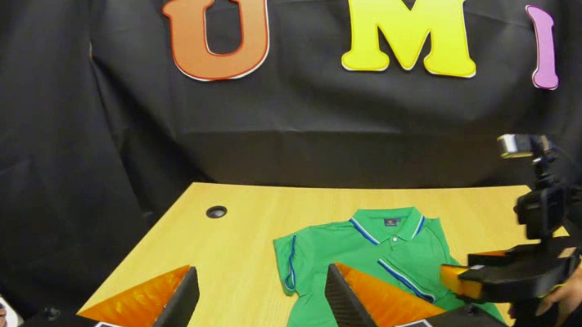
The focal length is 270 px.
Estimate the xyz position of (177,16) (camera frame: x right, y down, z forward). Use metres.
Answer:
(-0.294, -0.455, 0.553)

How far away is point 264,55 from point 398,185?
0.52 meters

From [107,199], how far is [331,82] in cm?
72.7

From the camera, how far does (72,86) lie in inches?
19.00

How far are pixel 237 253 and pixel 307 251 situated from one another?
136 mm

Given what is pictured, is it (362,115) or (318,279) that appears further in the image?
(362,115)

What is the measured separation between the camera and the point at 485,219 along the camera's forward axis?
49.9 cm

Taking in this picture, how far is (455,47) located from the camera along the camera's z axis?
0.48 meters

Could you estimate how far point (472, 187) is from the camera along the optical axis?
0.65 metres

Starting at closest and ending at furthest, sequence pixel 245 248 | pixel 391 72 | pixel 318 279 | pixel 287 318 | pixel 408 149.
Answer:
pixel 287 318 → pixel 318 279 → pixel 245 248 → pixel 391 72 → pixel 408 149

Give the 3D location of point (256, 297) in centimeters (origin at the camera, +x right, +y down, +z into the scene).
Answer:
(-5.1, 24.8, 37.1)

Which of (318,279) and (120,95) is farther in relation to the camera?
(120,95)

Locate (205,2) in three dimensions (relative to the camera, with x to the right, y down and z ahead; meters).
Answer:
(-0.212, -0.482, 0.538)

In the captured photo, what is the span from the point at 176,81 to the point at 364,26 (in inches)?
19.76

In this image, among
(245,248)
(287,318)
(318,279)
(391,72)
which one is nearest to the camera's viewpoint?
(287,318)

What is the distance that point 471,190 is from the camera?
2.056ft

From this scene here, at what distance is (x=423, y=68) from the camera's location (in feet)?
1.73

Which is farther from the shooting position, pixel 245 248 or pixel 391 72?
pixel 391 72

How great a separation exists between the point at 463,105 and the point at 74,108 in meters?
1.00

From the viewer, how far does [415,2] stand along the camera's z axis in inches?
18.02

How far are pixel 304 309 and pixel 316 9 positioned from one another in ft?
2.29

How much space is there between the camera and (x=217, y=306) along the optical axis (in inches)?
13.70

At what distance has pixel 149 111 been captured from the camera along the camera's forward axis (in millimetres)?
629
